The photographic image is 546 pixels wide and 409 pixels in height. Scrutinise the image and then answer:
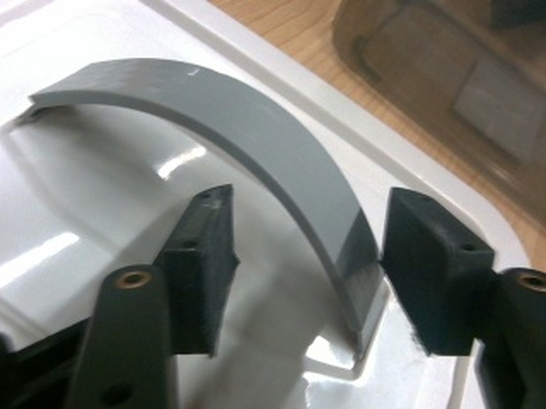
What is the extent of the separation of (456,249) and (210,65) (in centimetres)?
13.0

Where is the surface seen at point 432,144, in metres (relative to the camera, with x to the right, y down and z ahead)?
(0.080, -0.030, 0.184)

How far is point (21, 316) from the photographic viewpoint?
9.9 centimetres

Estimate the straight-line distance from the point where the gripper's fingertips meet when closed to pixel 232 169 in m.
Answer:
0.043

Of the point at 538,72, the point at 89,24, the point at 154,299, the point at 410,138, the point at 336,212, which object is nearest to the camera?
the point at 154,299

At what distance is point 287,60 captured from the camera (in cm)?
17.8

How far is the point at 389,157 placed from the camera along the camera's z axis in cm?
16.9

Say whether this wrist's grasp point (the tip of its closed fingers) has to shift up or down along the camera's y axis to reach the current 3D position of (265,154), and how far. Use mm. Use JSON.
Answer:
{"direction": "up", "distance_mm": 18}

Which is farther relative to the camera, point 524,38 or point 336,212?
point 524,38

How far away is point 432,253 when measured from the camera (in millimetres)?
77

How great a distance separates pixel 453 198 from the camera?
17.0cm

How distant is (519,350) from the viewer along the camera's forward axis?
0.056m

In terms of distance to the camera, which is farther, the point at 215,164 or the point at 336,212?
the point at 215,164

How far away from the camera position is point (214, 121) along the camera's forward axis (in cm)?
8.5

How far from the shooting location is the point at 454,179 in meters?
0.176

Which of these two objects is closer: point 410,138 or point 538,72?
point 410,138

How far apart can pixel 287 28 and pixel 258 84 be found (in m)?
0.045

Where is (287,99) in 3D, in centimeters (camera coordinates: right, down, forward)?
(0.7, -4.8, 16.8)

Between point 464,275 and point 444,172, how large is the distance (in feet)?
0.387

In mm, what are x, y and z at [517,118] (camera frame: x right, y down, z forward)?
(146, -52, 219)

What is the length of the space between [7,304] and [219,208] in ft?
0.211

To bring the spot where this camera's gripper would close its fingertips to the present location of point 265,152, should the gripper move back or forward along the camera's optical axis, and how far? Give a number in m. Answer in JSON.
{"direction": "back", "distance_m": 0.030}

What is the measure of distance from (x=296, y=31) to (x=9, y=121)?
0.444 ft

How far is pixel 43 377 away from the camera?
5.7cm

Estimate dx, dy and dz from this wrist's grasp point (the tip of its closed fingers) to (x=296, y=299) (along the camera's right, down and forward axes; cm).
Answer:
(-0.3, 2.4, 1.2)

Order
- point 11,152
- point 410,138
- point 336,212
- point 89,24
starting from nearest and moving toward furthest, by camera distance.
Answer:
point 336,212
point 11,152
point 89,24
point 410,138

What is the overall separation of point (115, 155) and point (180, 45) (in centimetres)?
6.4
